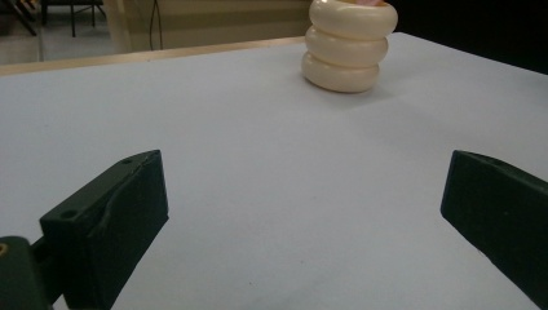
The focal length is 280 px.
**Question:** Which is more close to camera, the spot at (348, 43) or pixel (517, 49)?
**Answer:** spot at (348, 43)

**Question:** Distance of pixel (237, 110) from the lens (mm)?
**Answer:** 295

**Question:** Pixel (247, 128) closer than pixel (157, 266)?
**Answer:** nope

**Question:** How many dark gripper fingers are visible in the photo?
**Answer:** There are two dark gripper fingers visible.

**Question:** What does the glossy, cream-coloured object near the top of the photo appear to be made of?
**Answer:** Smooth, glossy plastic

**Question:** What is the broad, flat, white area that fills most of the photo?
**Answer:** It is the surface of a table.

